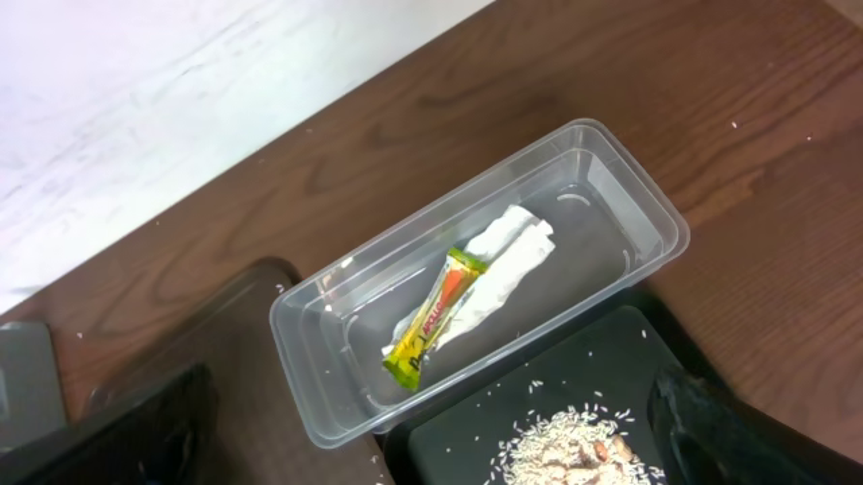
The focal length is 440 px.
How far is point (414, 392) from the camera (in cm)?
42.0
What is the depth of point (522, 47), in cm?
50.8
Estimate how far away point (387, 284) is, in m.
0.45
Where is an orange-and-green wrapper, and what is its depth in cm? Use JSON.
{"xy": [463, 270], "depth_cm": 42.3}
